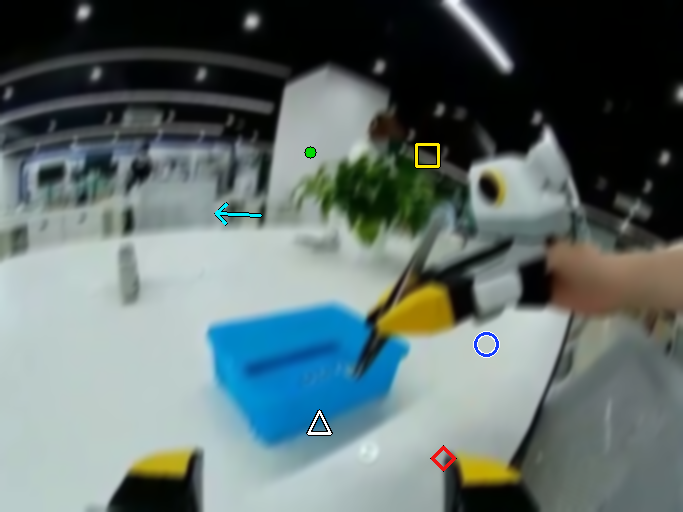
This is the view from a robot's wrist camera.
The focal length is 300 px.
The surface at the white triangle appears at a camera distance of 219 mm.
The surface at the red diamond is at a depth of 196 mm.
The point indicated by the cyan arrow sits 1591 mm from the camera.
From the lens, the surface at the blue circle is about 438 mm away.
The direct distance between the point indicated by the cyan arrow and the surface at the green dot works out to 1646 mm.
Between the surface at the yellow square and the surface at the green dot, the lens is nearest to the surface at the green dot.
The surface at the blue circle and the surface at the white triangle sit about 344 mm from each other.
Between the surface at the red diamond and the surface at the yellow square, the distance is 5122 mm.
